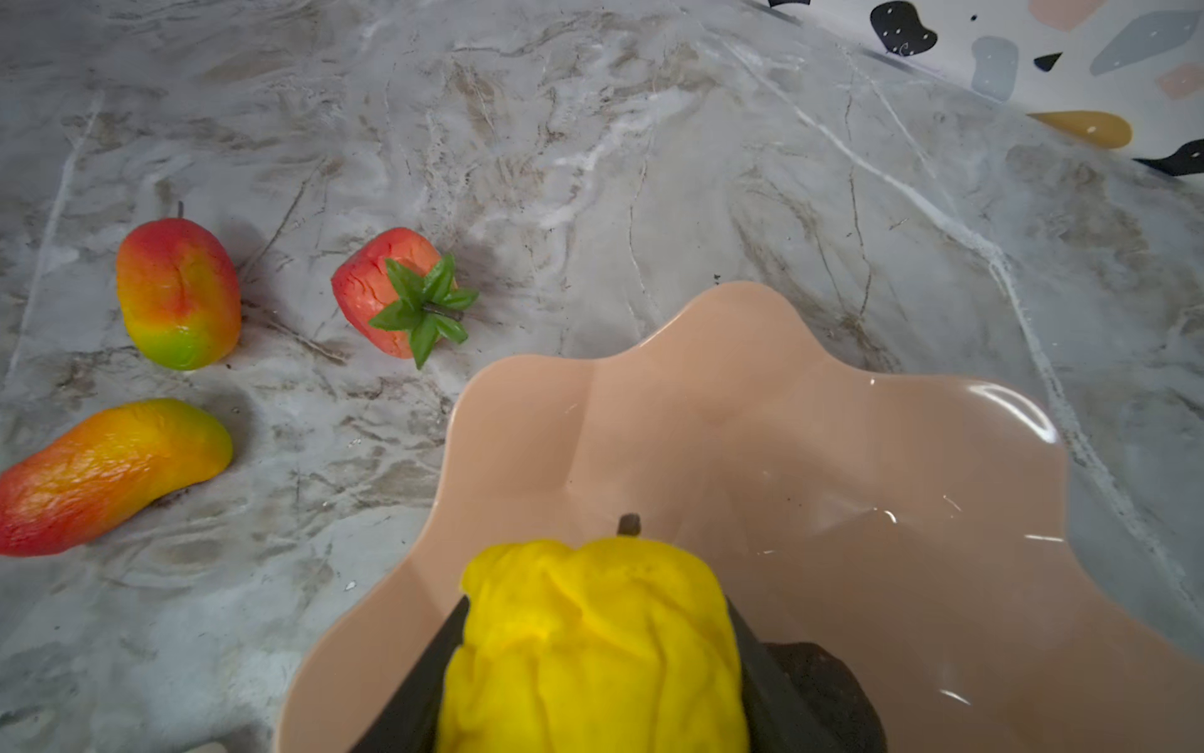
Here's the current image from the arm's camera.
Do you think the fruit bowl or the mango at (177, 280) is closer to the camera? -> the fruit bowl
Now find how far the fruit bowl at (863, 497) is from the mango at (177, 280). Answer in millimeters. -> approx. 309 millimeters
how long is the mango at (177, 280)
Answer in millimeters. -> approx. 76 millimeters
